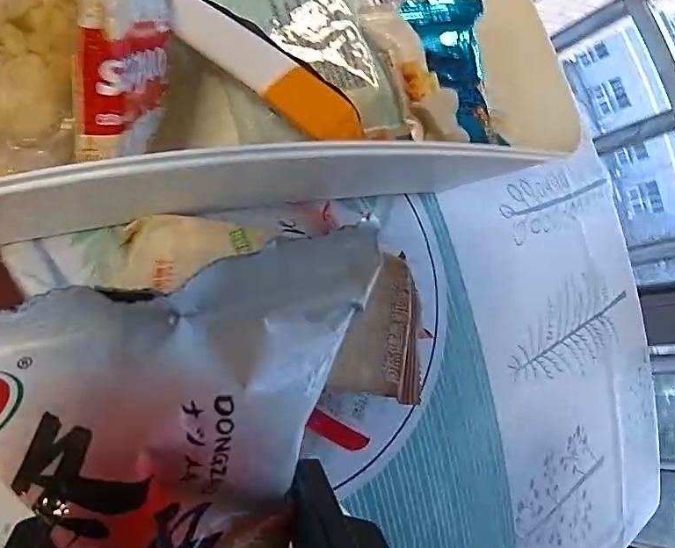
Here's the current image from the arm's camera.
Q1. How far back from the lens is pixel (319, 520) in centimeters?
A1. 9.7 cm

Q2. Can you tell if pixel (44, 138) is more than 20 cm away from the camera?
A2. No

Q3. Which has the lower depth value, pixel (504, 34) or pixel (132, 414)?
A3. Pixel (132, 414)

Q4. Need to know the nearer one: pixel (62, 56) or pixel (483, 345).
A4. Pixel (62, 56)

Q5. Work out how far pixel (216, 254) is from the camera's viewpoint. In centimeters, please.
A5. 20.5 cm

